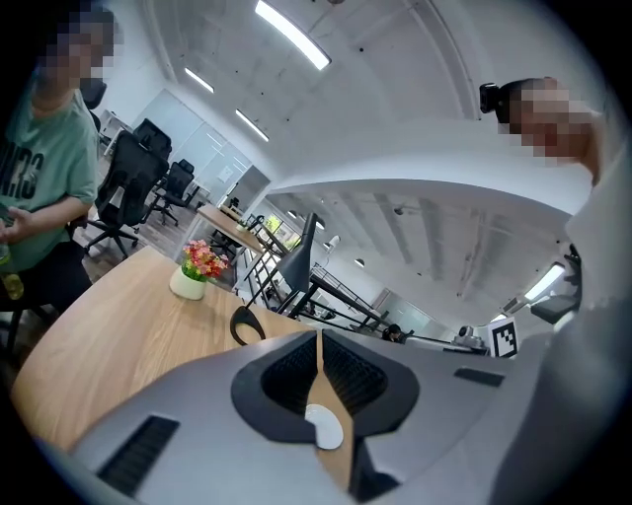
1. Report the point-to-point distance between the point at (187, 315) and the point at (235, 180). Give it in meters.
Around 5.10 metres.
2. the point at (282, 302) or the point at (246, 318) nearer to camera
The point at (246, 318).
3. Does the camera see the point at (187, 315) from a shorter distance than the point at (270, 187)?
Yes.
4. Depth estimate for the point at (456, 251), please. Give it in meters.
Around 2.89 metres.
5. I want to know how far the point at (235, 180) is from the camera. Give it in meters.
Around 4.15 metres.
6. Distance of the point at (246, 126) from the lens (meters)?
Around 3.50 metres.
